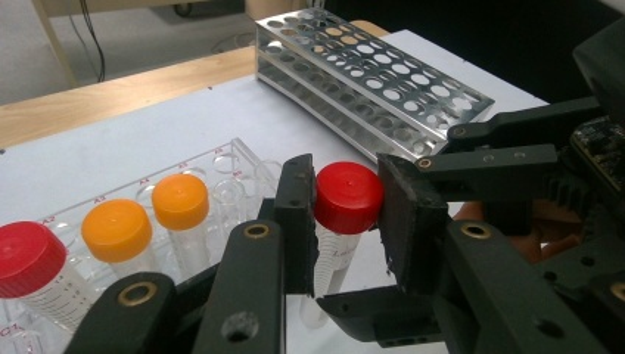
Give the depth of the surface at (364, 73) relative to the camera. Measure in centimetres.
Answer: 30.5
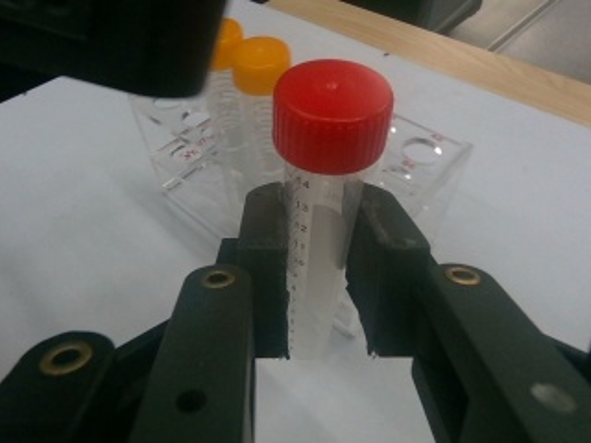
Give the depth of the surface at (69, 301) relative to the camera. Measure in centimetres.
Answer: 21.2
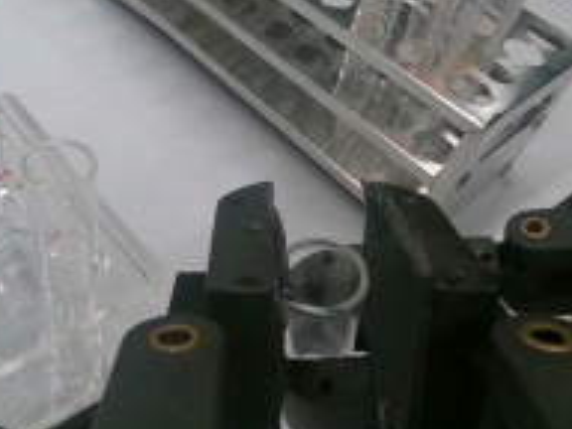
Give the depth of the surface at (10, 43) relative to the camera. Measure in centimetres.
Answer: 31.6
